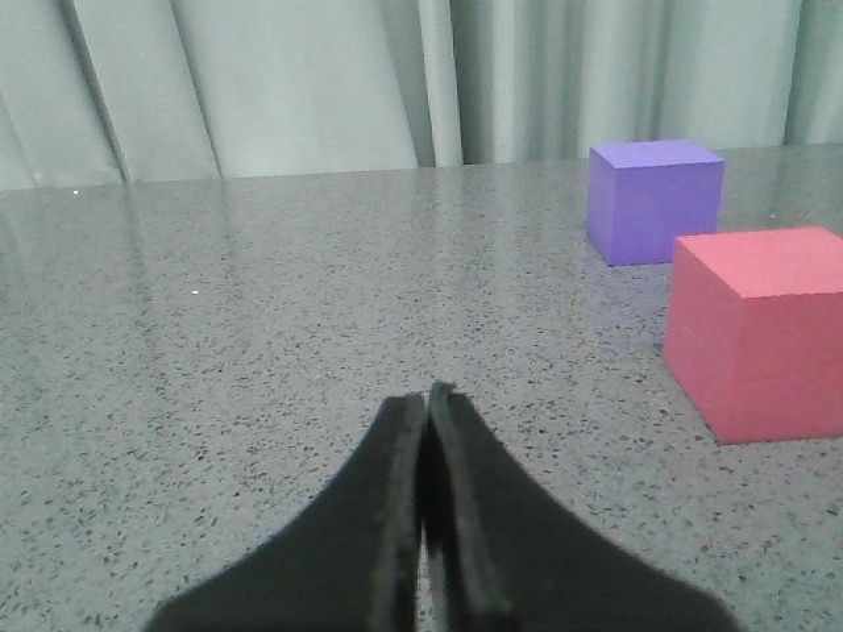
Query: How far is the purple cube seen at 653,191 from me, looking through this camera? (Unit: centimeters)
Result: The purple cube seen at 653,191 sits about 36.4 cm away.
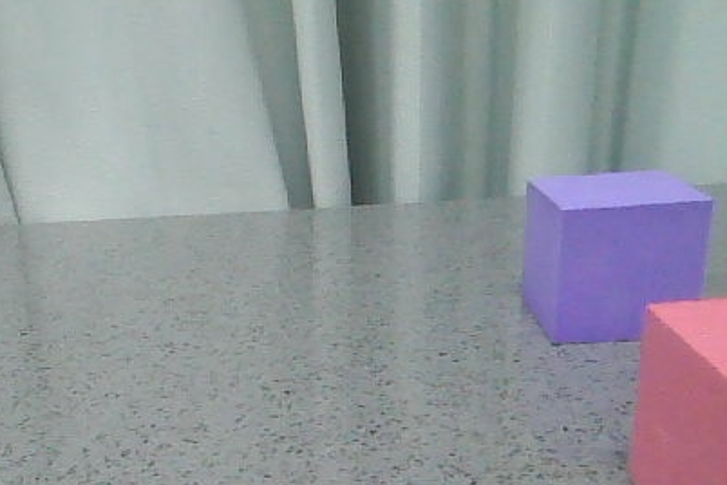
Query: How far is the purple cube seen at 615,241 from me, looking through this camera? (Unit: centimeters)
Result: The purple cube seen at 615,241 sits about 36.3 cm away.
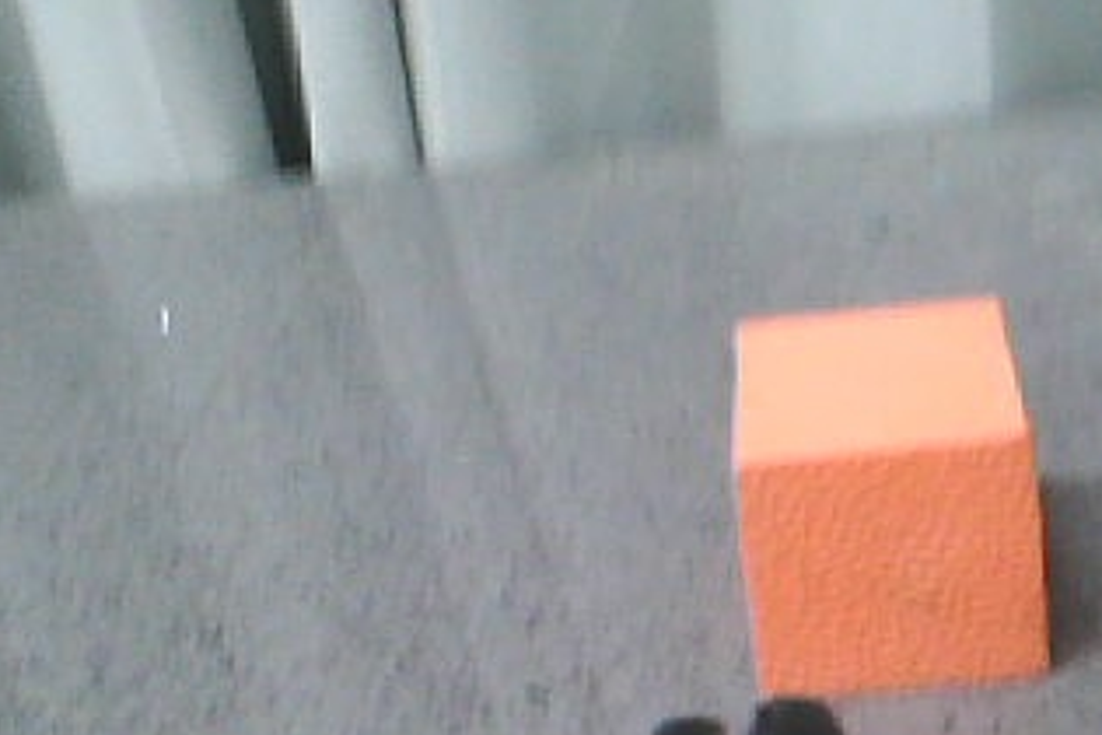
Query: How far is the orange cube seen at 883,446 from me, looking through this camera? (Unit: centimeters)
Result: The orange cube seen at 883,446 sits about 33.1 cm away.
